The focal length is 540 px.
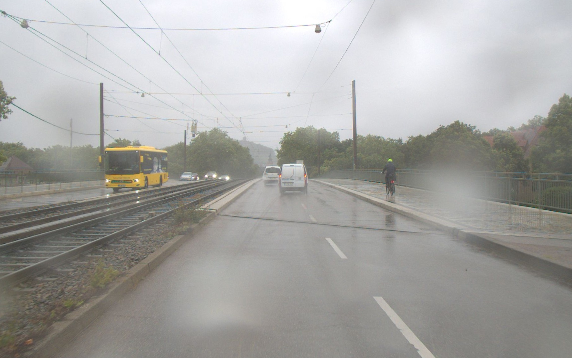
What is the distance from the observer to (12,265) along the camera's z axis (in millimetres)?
9111

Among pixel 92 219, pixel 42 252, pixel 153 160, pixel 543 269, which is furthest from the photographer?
pixel 153 160

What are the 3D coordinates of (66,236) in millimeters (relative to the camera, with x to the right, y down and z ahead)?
(-5113, 1281, 12577)

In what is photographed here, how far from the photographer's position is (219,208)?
19.8m

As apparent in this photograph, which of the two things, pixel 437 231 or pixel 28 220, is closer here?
pixel 437 231

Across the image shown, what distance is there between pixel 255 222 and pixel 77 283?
369 inches

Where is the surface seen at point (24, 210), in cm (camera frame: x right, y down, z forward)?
(-953, 110, 1962)

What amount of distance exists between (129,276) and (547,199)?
15476mm

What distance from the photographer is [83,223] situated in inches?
589

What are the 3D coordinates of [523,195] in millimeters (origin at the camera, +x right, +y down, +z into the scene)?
(8813, 573, 19964)

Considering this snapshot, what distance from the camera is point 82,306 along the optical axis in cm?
565

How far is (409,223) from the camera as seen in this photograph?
16.5 meters

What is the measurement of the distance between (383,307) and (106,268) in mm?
3610

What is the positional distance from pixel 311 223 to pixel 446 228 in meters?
3.98

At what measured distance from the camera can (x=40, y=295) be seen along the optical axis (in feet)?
21.8

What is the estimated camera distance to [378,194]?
2947cm

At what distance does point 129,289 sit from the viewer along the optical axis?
273 inches

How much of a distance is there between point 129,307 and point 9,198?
97.4ft

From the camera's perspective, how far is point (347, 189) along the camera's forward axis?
36781 millimetres

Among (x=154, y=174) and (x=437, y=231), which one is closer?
(x=437, y=231)

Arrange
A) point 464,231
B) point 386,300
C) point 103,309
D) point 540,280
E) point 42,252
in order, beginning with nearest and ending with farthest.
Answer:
1. point 103,309
2. point 386,300
3. point 540,280
4. point 42,252
5. point 464,231

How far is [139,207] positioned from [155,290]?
15.2 metres

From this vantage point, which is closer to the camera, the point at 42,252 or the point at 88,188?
the point at 42,252
